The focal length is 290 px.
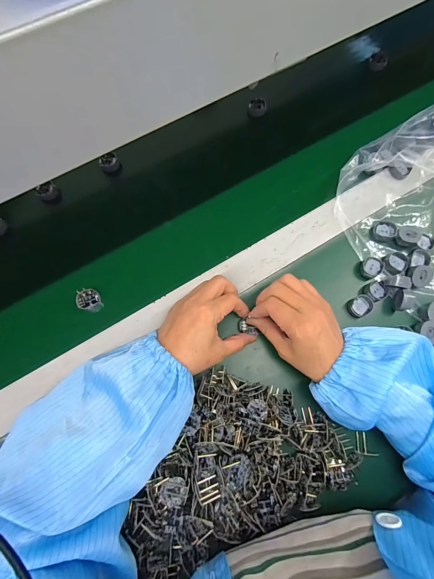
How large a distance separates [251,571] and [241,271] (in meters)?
0.300

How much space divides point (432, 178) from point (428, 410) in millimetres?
326

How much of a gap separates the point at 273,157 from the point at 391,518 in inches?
25.13

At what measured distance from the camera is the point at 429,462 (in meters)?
0.296

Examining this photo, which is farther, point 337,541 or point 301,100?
point 301,100

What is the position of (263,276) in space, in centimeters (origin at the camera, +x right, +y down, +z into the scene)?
(6.3, -1.7, 39.3)

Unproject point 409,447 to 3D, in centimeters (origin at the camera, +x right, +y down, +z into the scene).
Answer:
(19.9, 16.4, 30.2)

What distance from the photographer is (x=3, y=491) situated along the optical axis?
0.259 metres

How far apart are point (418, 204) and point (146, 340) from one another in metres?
0.424

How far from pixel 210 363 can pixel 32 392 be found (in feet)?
0.704

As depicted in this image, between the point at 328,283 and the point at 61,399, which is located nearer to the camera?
the point at 61,399

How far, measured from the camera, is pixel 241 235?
444mm

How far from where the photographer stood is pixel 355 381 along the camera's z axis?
0.948ft

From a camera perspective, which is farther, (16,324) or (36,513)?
(16,324)

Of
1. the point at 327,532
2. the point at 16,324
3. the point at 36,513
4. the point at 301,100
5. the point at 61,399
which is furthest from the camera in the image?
the point at 301,100

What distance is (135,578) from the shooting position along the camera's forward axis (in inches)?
11.05

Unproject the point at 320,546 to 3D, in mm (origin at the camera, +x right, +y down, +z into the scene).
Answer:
(90, 223, 253)

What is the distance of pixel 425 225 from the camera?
1.349 feet

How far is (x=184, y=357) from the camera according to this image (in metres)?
0.298

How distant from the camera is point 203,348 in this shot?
0.304 metres

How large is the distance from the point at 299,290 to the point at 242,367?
12.1 centimetres

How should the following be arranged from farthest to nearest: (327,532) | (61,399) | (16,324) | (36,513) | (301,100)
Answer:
(301,100)
(16,324)
(61,399)
(327,532)
(36,513)

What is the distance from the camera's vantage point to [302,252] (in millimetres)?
401
